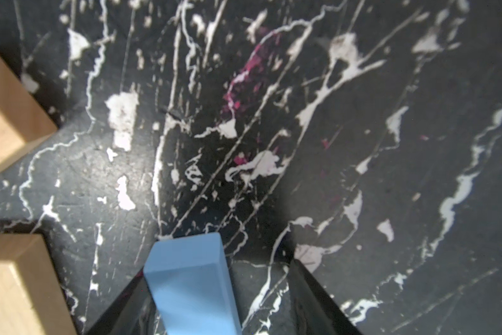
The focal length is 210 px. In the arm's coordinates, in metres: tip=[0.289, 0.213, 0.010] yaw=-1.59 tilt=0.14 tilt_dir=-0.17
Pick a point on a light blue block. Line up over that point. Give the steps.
Light blue block: pixel (186, 274)
Going straight down, the gripper lands at: (225, 271)
Error right in the picture ≈ -0.014 m
Error up in the picture ≈ 0.016 m
Picture right, in the arm's axes = (cos(yaw), sin(yaw)) = (cos(-1.59), sin(-1.59)) = (-0.019, -1.000)
Picture up, in the arm's axes = (-sin(yaw), cos(yaw)) = (1.000, -0.019)
Move = error right * picture right + error up * picture up = -0.014 * (-0.019, -1.000) + 0.016 * (1.000, -0.019) = (0.016, 0.014) m
Goal = tip + move = (0.289, 0.213) + (0.016, 0.014) = (0.305, 0.227) m
Length of the move = sqrt(0.016^2 + 0.014^2) = 0.021 m
Lined up already (within 0.02 m)? 0.021 >= 0.02, so no
